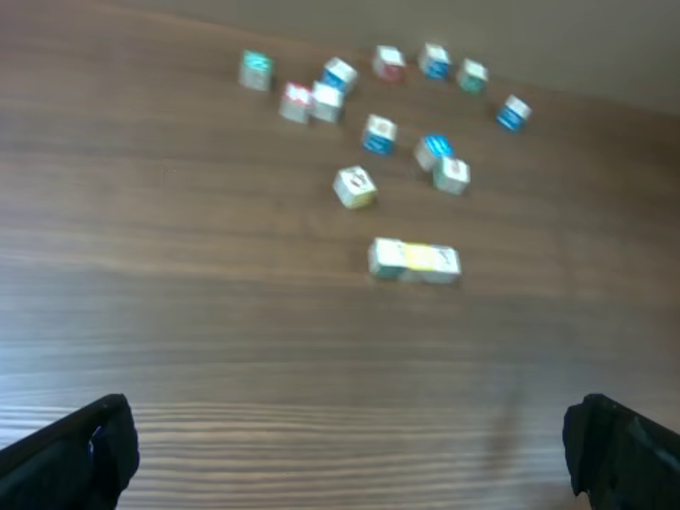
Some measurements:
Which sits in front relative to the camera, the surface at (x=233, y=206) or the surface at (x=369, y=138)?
the surface at (x=233, y=206)

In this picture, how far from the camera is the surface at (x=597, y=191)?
66.4 centimeters

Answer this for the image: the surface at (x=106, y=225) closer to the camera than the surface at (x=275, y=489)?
nope

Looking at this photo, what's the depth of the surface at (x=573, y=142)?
70.5 centimeters

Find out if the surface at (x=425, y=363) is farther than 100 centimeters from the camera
nope

